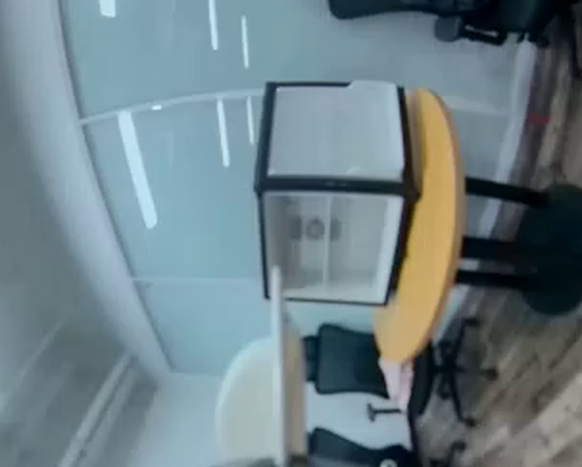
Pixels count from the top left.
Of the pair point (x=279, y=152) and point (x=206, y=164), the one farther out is point (x=206, y=164).
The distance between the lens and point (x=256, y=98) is 1.36m.
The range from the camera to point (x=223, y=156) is 1.48m.
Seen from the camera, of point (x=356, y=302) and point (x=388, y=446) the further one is point (x=388, y=446).
